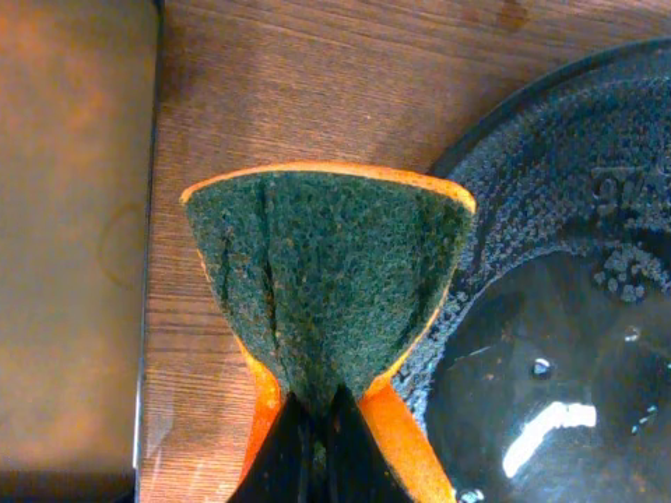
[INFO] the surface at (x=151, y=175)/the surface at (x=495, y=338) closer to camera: the surface at (x=151, y=175)
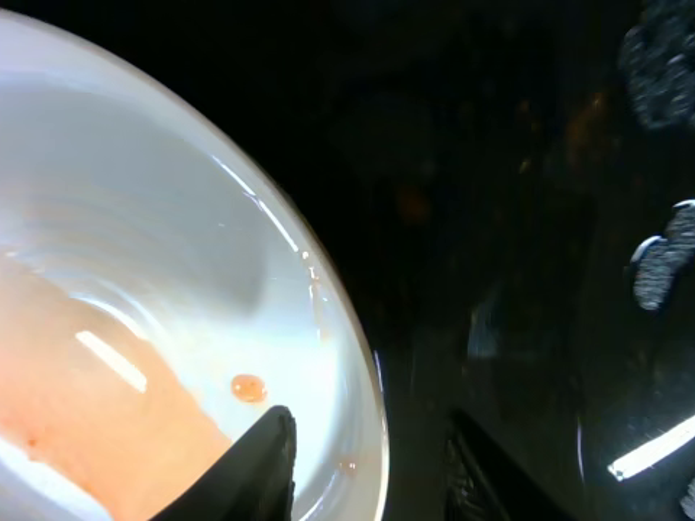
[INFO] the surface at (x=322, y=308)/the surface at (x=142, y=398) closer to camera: the surface at (x=322, y=308)
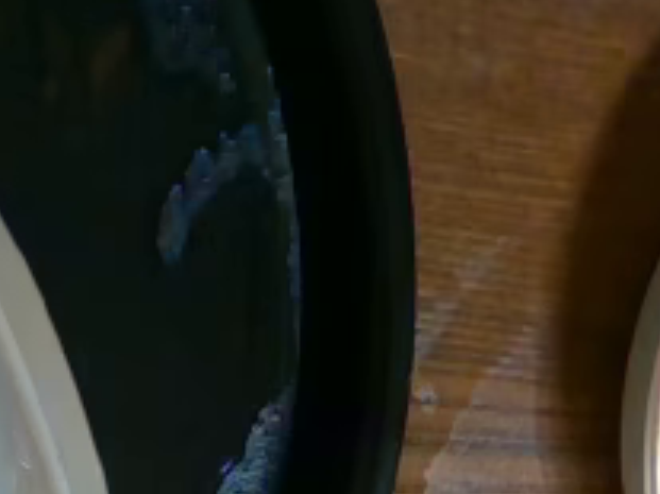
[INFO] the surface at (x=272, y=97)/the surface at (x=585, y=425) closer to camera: the surface at (x=272, y=97)
